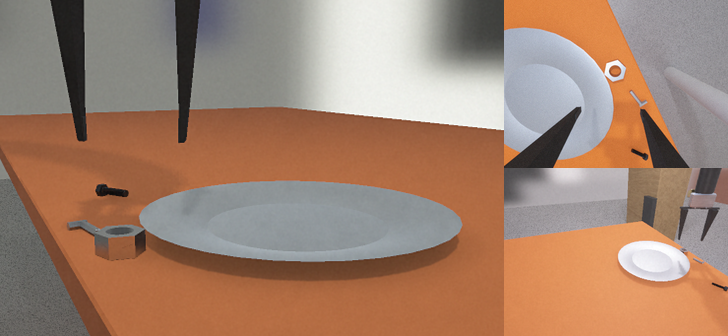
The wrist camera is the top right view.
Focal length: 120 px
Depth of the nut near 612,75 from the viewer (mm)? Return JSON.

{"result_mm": 209}

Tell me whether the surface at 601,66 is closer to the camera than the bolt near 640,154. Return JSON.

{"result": true}

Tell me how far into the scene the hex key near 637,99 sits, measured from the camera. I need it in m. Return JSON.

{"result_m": 0.228}

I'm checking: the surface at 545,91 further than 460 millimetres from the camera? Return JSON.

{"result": false}

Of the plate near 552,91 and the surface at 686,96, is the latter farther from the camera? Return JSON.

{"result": true}

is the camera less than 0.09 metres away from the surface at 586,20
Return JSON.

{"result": false}

